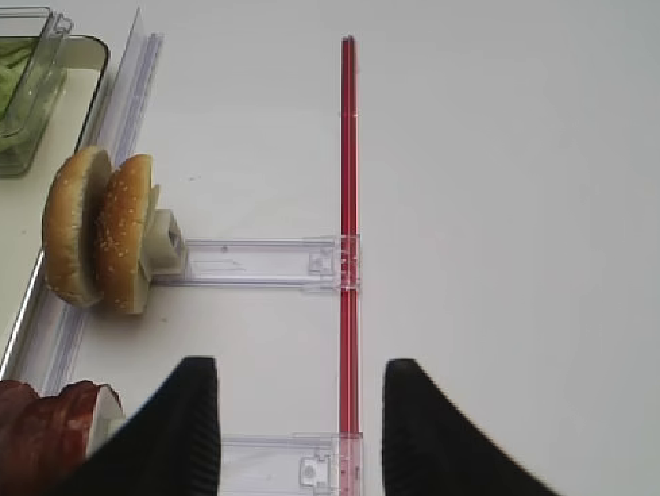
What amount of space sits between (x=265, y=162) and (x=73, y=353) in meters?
0.18

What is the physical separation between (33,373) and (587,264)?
0.33m

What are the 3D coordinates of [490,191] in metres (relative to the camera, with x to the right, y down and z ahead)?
(0.108, -0.038, 0.449)

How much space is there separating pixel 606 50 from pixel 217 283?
1.196 ft

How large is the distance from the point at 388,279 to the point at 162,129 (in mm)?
209

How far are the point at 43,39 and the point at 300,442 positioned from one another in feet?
1.14

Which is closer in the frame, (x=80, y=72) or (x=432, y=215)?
(x=432, y=215)

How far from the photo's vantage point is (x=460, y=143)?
1.557 ft

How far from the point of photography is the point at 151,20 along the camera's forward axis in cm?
56.5

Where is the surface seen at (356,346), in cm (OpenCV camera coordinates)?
(1.5, 5.6, 38.0)

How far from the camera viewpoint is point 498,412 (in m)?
0.36

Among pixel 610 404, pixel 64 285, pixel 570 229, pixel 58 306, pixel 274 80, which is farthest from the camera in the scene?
pixel 274 80

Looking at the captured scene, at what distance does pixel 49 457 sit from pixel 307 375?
0.457 ft

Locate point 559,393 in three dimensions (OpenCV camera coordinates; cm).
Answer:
(12.3, 7.8, 36.4)

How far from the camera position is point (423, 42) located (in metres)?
0.54

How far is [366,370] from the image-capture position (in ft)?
1.22

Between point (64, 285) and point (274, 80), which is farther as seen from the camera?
point (274, 80)

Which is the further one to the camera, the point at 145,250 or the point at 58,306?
the point at 58,306

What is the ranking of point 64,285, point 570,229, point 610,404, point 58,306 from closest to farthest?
point 64,285 → point 610,404 → point 58,306 → point 570,229

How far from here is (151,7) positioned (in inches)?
22.67

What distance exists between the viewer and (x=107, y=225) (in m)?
0.34

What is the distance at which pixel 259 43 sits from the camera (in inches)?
21.44

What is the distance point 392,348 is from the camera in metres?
0.38
